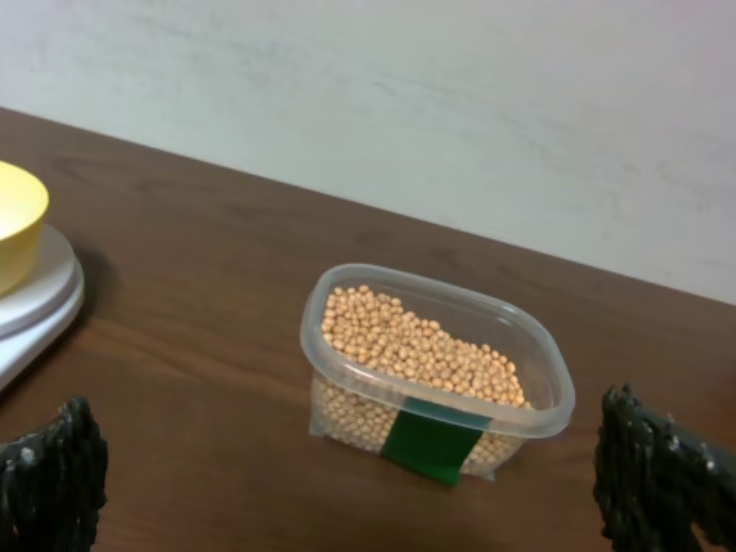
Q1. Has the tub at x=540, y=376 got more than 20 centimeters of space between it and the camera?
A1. yes

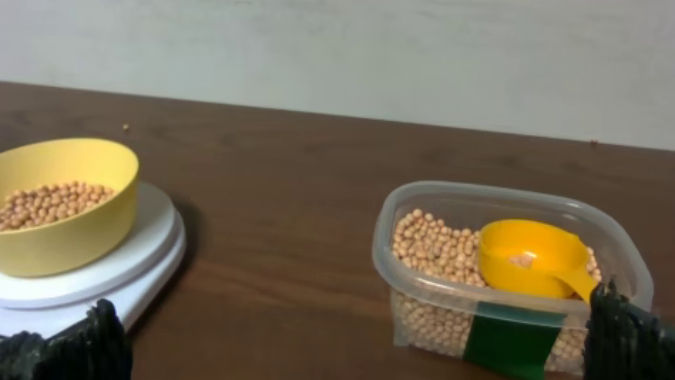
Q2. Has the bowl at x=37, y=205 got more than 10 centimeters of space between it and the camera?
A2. yes

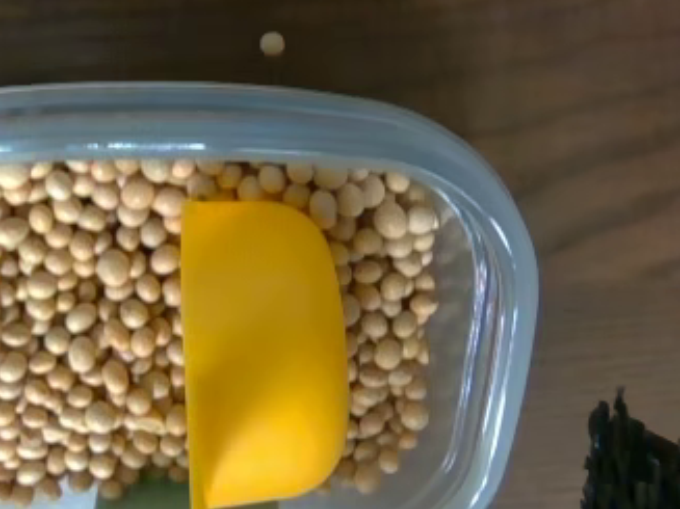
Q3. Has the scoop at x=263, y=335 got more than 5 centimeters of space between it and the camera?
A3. yes

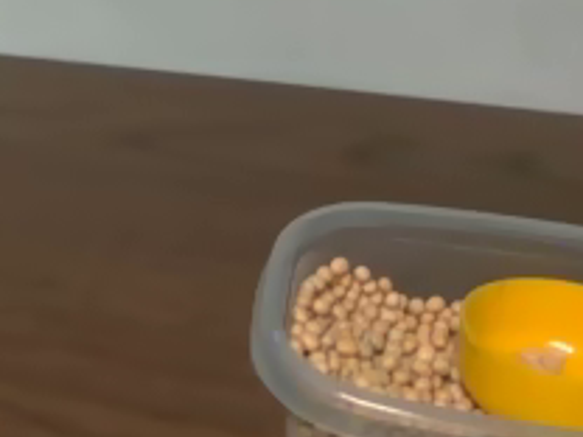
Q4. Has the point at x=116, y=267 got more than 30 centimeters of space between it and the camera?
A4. yes

